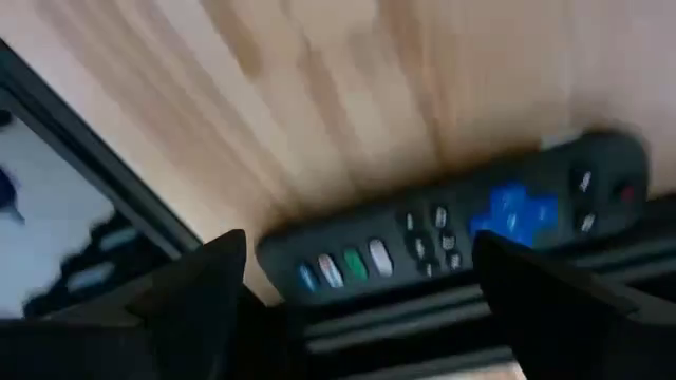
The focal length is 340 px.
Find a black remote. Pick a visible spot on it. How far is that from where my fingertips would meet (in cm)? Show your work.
Where the fingertips would meet: pixel (370, 249), depth ≈ 10.9 cm
Black remote: pixel (555, 196), depth ≈ 12.4 cm
Ahead = object depth − fingertip depth = 12.4 − 10.9 = 1.5 cm
Right of the fingertips ≈ 6.9 cm
Down from the fingertips ≈ -1.6 cm
Distance = √(ahead² + right² + down²) = √(1.5² + 6.9² + (-1.6)²) = 7.2 cm
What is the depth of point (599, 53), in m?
0.107
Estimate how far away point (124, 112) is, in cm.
13.1
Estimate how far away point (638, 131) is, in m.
0.119
